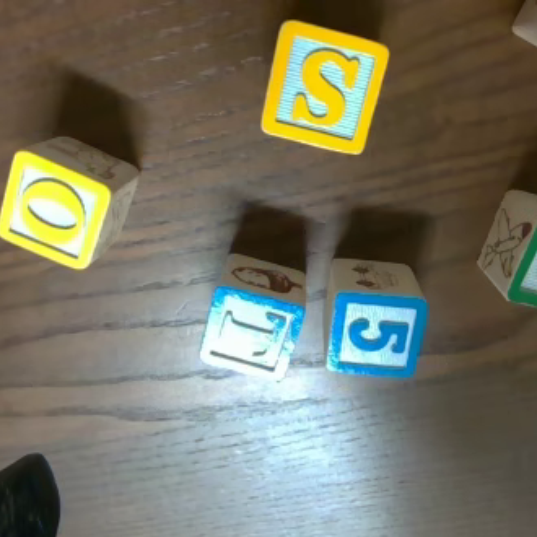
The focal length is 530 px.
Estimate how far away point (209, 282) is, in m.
0.199
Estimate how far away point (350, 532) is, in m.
0.250
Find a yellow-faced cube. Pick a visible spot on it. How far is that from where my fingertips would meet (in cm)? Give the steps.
Where the fingertips would meet: pixel (292, 484), depth ≈ 9.5 cm
Yellow-faced cube: pixel (74, 184), depth ≈ 15.5 cm
Ahead = object depth - fingertip depth = 15.5 - 9.5 = 6.0 cm
Right of the fingertips ≈ -6.4 cm
Down from the fingertips ≈ -6.6 cm
Straight-line distance = √(ahead² + right² + down²) = √(6.0² + (-6.4)² + (-6.6)²) = 11.0 cm
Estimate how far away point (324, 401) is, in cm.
22.0
